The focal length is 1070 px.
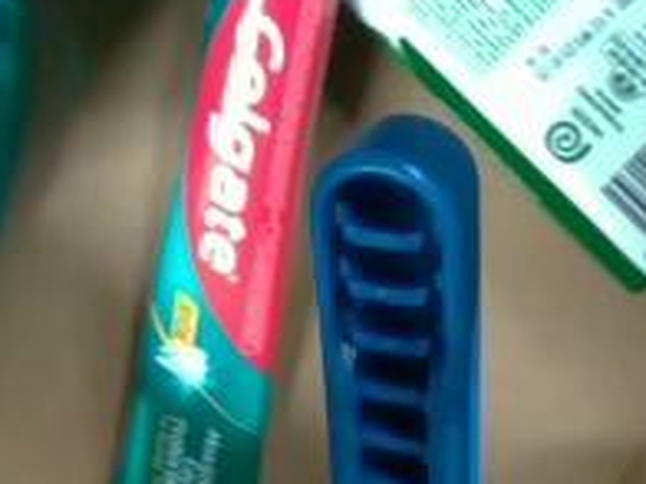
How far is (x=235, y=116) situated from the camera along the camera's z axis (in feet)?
0.608

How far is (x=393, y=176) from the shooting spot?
2.89 inches

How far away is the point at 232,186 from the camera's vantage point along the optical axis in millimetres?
191

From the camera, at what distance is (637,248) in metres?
0.186

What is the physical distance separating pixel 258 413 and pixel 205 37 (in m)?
0.073

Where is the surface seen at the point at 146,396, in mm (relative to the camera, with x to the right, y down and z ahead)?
(-34, 30, 213)

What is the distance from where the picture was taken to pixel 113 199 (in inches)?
8.89

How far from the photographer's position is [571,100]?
18.5 centimetres

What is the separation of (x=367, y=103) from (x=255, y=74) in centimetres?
3.9

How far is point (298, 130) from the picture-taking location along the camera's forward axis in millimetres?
188

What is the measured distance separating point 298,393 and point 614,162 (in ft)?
0.267

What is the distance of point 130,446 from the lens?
0.219m

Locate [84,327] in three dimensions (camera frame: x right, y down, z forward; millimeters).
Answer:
(-49, 18, 228)

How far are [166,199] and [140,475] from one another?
56 millimetres

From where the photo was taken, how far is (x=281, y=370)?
0.730 feet

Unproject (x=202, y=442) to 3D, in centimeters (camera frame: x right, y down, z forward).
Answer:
(-2.3, 3.9, 21.2)
